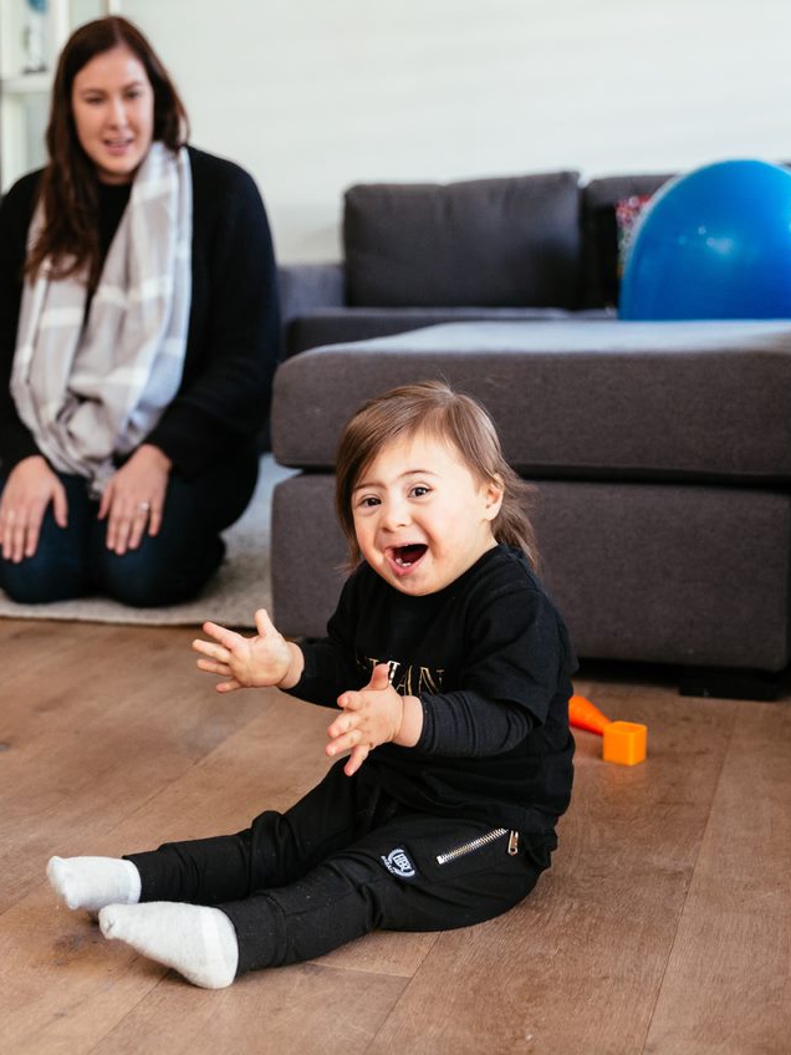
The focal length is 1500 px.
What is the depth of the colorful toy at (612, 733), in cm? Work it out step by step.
Opposite edges: (568, 717), (646, 753)
True span ≈ 9.5 cm
Span in the image = √((646 - 568)² + (753 - 717)²) = 86 px
Distance from the camera = focal length × true span / span in the image = 1500 × 9.5 / 86 = 165.7 cm
